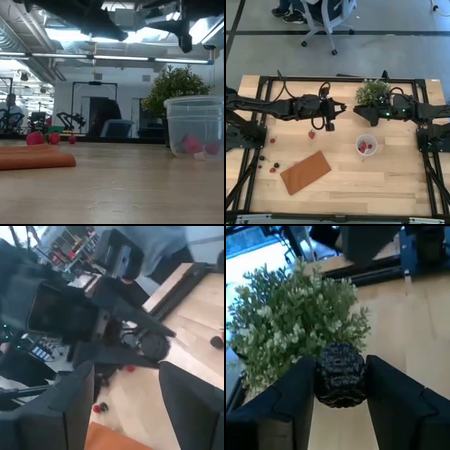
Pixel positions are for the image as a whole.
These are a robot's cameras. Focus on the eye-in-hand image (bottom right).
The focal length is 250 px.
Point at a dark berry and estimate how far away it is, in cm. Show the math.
Location: (339, 384)
Endpoints: (340, 343), (340, 408)
Apparent span = 408 - 343 = 65 px
Physical span: about 2.6 cm
Distance = focal length * physical span / apparent span = 250 * 2.6 / 65 = 10.0 cm
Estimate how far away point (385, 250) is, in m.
0.63
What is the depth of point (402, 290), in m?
0.51
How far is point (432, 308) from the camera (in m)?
0.45
